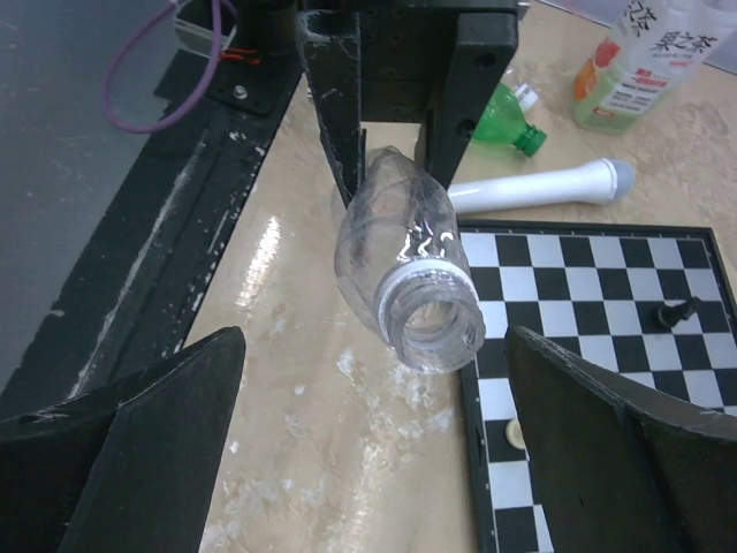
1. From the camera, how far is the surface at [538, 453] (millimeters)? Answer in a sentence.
The surface at [538, 453] appears at a camera distance of 119 mm.
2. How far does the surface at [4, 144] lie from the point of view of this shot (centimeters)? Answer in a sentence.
In this image, the depth of the surface at [4, 144] is roughly 41.4 cm.
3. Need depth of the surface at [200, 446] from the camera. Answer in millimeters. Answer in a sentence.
From where the picture was taken, the surface at [200, 446] is about 113 mm away.
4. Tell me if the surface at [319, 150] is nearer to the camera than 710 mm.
Yes
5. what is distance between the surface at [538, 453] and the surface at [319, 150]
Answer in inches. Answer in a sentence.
The surface at [319, 150] lies at a distance from the surface at [538, 453] of about 16.4 in.
